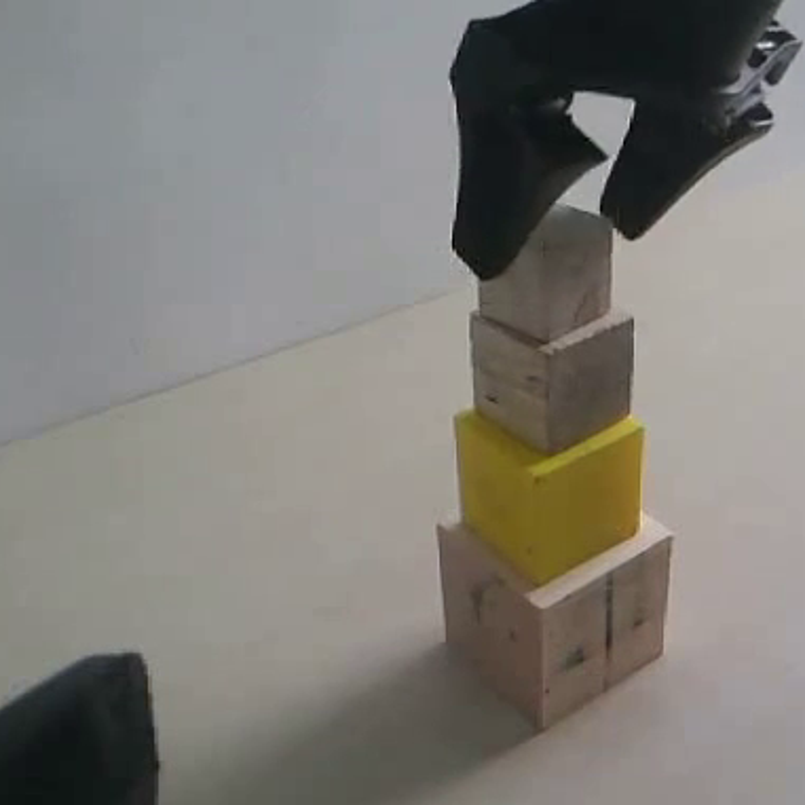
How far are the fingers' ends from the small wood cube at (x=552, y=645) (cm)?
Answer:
around 34.1 cm
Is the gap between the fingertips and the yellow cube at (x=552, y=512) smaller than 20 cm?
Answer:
no
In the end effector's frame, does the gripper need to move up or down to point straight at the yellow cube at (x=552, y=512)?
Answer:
down
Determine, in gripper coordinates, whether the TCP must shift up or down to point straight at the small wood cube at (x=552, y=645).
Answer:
down
